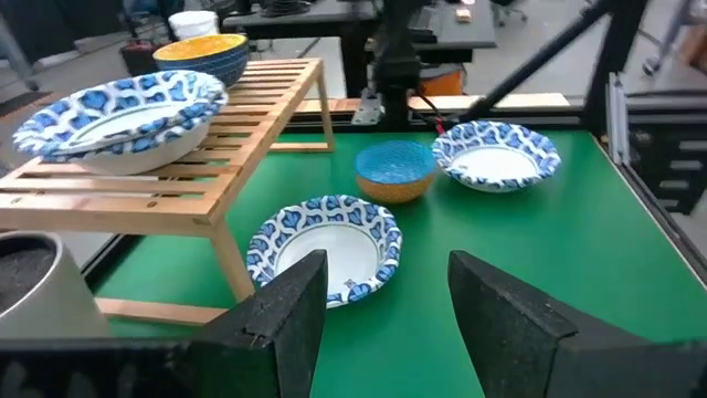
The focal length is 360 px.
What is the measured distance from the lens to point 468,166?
587 mm

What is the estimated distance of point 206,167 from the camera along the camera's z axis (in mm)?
337

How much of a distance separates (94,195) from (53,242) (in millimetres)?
59

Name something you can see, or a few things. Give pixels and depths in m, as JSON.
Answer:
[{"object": "light blue bowl", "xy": [394, 167], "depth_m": 0.546}]

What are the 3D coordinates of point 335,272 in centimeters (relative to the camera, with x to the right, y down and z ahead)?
(-2.6, 8.5, 43.9)

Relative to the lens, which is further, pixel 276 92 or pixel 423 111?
pixel 423 111

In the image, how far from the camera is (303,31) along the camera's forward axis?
3.370 ft

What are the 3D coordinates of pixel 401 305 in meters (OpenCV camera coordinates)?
(0.050, 0.113, 0.395)

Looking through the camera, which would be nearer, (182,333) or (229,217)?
(182,333)

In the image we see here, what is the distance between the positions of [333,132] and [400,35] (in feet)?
0.661

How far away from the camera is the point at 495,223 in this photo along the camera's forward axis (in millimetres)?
481

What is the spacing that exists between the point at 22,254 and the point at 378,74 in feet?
1.768

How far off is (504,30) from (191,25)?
3.181m

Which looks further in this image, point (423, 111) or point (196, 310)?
point (423, 111)

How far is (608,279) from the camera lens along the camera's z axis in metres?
0.395

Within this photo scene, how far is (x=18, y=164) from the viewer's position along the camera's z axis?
257.3 cm

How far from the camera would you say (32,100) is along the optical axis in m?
3.487

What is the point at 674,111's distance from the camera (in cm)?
64.5
